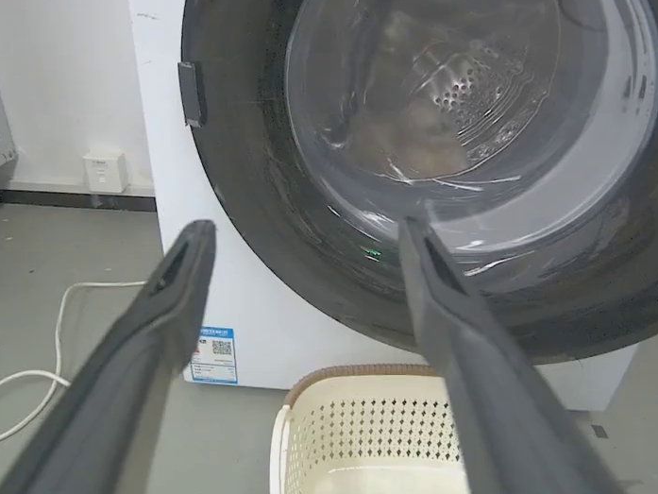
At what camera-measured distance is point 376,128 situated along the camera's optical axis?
508mm

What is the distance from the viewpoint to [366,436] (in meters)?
0.626

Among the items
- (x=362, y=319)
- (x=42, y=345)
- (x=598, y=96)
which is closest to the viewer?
(x=598, y=96)

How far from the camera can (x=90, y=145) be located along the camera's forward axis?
112.3 cm

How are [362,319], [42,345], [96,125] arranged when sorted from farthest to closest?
[96,125] > [42,345] > [362,319]

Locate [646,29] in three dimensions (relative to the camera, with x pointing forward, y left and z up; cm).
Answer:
(38.1, -27.3, 18.6)

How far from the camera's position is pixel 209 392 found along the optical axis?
2.383ft

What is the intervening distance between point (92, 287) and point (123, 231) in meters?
0.216

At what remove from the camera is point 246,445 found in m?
0.659

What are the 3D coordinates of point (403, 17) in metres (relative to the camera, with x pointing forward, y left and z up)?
(0.439, -0.074, 0.227)

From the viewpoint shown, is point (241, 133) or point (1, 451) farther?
point (1, 451)

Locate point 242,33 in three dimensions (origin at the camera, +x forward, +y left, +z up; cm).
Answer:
(41.2, 8.1, 19.9)

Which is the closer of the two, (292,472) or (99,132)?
(292,472)

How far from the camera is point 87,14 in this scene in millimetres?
940

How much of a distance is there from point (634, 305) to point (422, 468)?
36.0cm

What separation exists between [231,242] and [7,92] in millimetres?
908

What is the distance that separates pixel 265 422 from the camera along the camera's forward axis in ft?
2.261

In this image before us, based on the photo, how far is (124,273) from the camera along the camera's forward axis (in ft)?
3.210

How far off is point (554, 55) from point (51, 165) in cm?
119.4

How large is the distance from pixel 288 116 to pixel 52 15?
82.0cm

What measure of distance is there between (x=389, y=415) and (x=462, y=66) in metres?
0.429

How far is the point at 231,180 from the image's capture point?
48.0cm

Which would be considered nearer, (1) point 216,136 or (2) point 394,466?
(1) point 216,136
